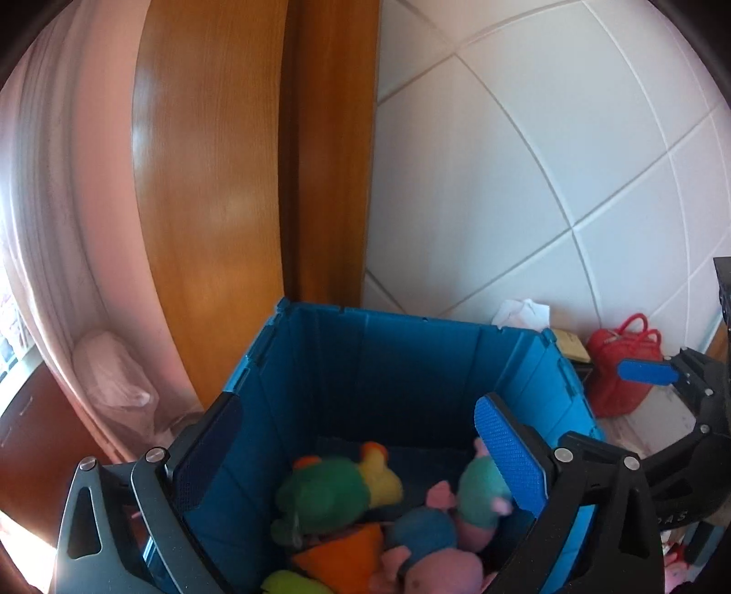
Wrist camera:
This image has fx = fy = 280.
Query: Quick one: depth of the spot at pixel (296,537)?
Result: 25.1 centimeters
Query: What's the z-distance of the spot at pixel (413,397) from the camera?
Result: 43.8 centimeters
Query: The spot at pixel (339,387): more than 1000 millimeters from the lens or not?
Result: no
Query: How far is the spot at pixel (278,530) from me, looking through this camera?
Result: 26.1 centimeters
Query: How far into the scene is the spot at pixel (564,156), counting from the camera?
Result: 37.4 centimeters
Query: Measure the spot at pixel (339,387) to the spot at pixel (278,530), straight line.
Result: 24.6 centimeters
